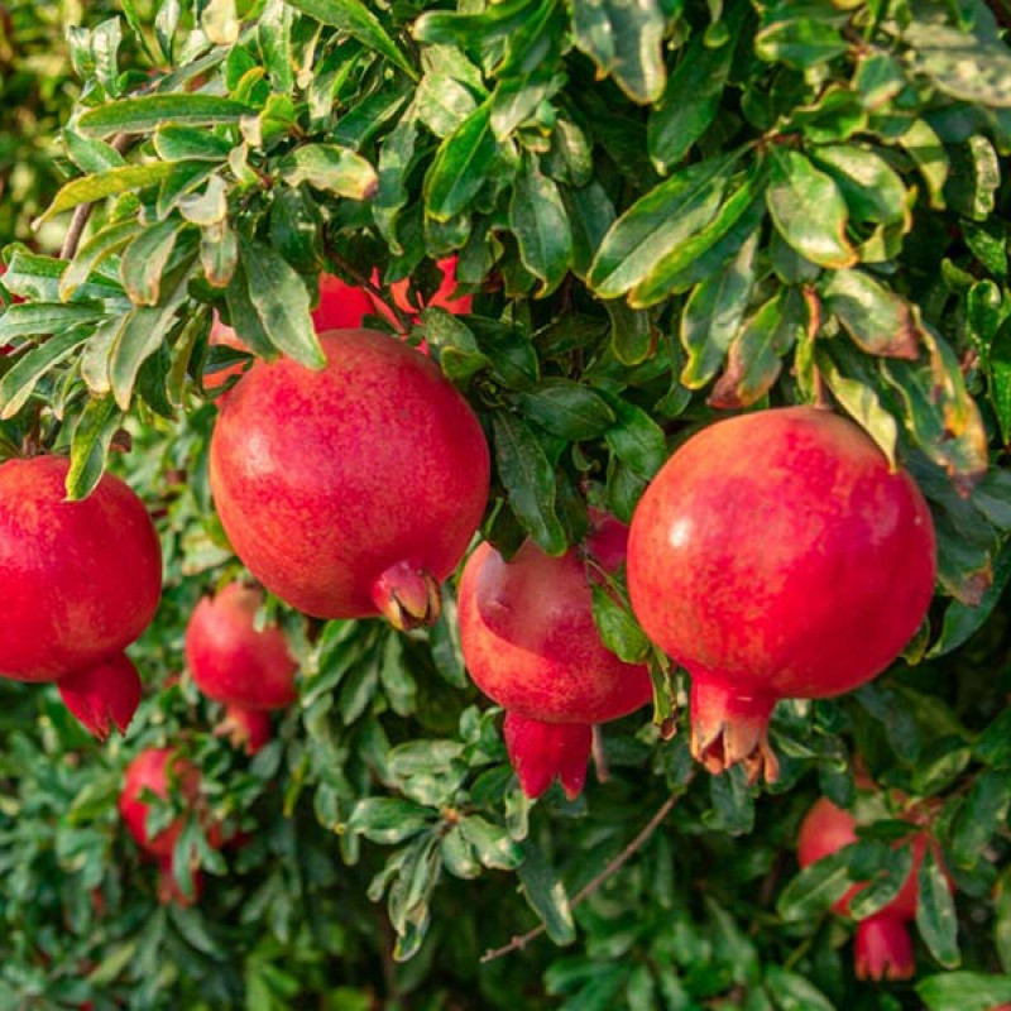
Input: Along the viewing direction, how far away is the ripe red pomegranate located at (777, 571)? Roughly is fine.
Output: ~23 inches
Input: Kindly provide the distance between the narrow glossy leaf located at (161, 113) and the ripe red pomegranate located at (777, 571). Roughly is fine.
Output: ~9 inches
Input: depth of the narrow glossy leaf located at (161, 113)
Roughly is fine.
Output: ~26 inches
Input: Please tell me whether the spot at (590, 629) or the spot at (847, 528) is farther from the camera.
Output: the spot at (590, 629)
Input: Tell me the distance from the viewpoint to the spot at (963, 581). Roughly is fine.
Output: ~26 inches
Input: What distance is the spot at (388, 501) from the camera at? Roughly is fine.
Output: ~25 inches
